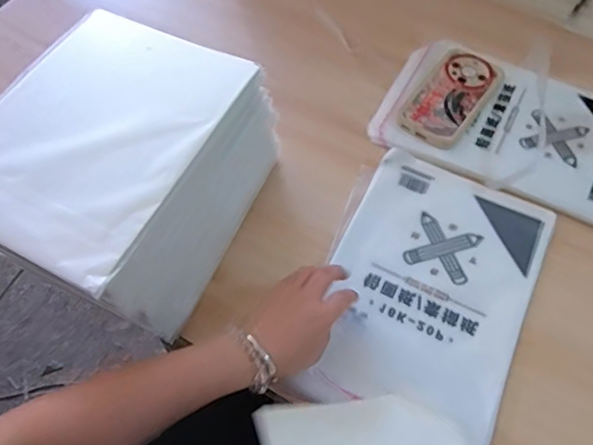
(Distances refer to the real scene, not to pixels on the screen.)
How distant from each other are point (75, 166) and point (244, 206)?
224 mm

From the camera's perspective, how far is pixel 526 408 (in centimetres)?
51.9

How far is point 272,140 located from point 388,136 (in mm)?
164

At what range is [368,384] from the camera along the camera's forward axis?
1.677ft

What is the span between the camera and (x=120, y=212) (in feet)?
1.30

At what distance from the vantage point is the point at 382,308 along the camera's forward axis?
566mm

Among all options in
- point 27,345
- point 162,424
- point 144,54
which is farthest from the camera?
point 27,345

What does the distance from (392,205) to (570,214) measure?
20.1 centimetres

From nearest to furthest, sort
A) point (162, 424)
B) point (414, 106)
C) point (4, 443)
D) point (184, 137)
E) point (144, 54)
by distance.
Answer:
point (4, 443)
point (162, 424)
point (184, 137)
point (144, 54)
point (414, 106)

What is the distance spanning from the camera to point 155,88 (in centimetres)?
47.2

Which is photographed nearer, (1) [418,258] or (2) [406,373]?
(2) [406,373]

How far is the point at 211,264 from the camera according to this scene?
21.96 inches

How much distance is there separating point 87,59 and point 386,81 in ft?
1.36

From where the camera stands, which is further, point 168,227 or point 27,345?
point 27,345

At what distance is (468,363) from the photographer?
0.54 meters

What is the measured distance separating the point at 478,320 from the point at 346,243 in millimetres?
158

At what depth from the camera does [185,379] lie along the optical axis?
0.41 m

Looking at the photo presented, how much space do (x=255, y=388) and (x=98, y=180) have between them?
224mm

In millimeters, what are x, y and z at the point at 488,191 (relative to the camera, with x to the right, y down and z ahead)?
(226, -38, 639)

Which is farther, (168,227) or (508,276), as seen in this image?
(508,276)

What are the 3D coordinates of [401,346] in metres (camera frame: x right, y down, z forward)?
(0.107, 0.127, 0.545)

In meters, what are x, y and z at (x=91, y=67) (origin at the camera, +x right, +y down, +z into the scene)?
(-0.194, -0.146, 0.477)

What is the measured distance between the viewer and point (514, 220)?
62.1 cm
